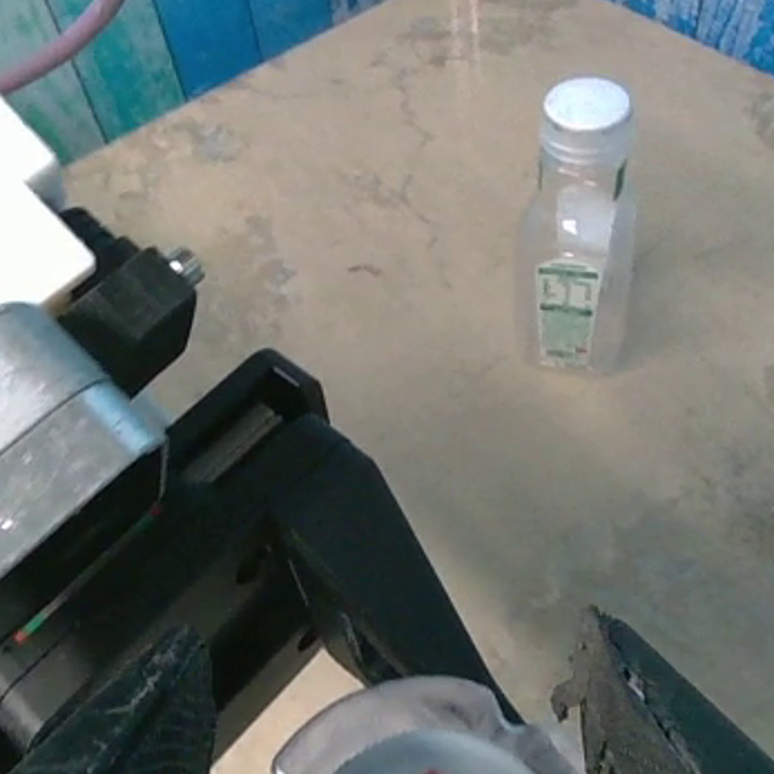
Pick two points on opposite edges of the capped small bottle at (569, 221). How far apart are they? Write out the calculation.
True size ~ 5.2 cm
Edge pixels: (525, 219), (634, 226)
Size in pixels = sqrt((634 - 525)**2 + (226 - 219)**2) = 109 px
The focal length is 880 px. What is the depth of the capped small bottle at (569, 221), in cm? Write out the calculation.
Depth = focal length * true size / size in pixels = 880 * 5.2 / 109 = 42.0 cm
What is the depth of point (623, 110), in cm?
37.7
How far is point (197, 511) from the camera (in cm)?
14.8
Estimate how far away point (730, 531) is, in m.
0.421
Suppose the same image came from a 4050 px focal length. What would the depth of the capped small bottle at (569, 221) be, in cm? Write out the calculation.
Depth = focal length * true size / size in pixels = 4050 * 5.2 / 109 = 193.2 cm
